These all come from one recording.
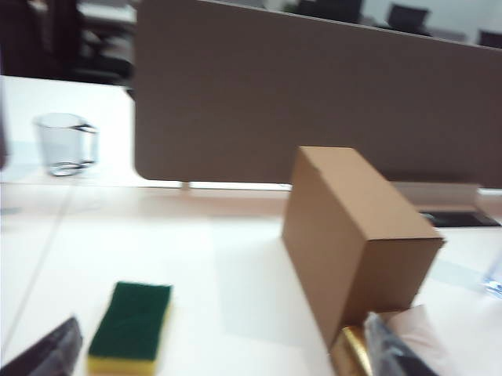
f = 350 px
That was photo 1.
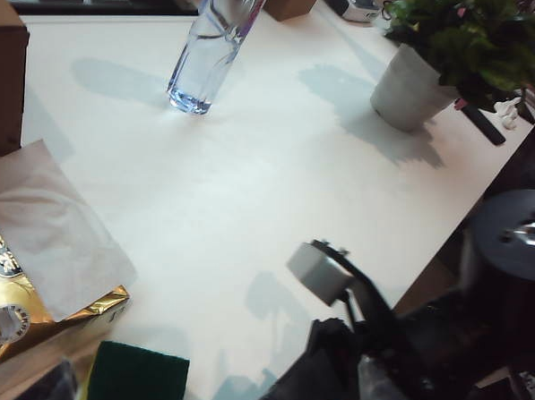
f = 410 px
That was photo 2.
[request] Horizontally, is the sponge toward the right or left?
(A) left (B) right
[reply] (A) left
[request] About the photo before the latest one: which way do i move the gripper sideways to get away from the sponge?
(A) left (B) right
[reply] (B) right
